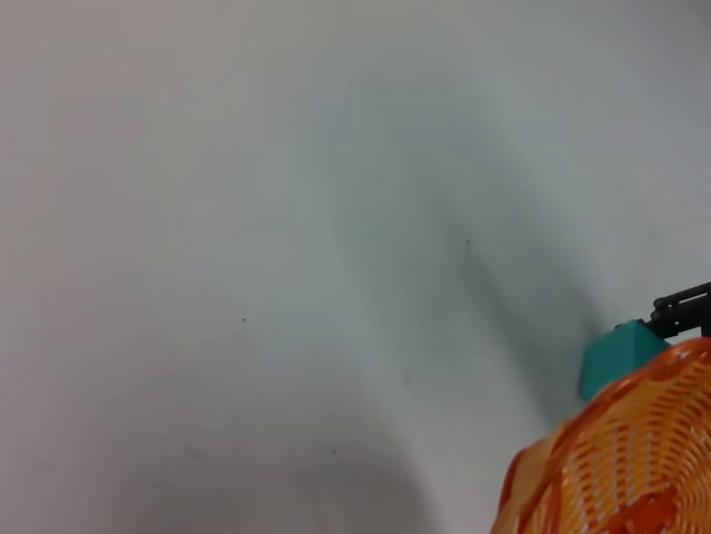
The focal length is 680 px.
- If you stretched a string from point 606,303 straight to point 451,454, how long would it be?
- 0.134 meters
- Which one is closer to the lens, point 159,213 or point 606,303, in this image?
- point 159,213
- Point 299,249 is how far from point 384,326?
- 0.059 meters
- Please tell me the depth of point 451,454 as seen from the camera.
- 0.343 meters
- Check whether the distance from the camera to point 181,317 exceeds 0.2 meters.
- yep
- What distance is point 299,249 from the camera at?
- 0.344 meters
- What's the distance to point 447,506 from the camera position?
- 0.335 meters
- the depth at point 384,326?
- 0.349 meters
